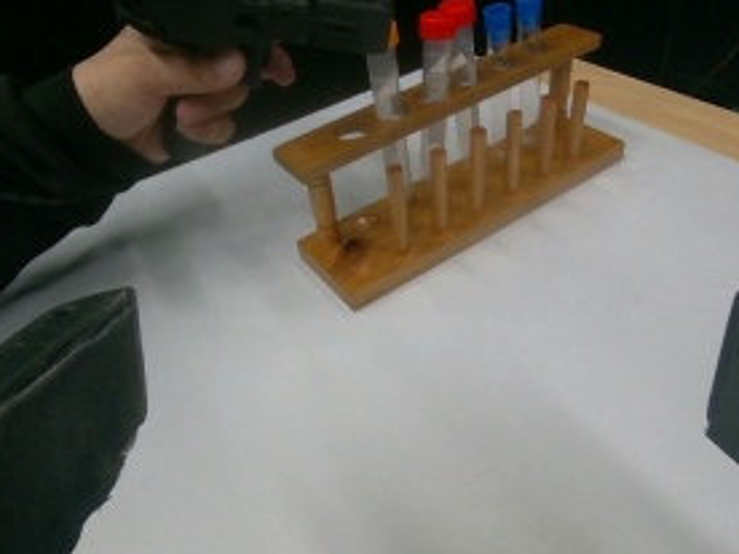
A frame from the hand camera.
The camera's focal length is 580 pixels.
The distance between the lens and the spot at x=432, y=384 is 301 millimeters.
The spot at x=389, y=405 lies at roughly 295 millimeters from the camera.
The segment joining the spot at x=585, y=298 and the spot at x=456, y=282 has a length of 74 millimeters.
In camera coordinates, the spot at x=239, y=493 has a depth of 268 millimeters.
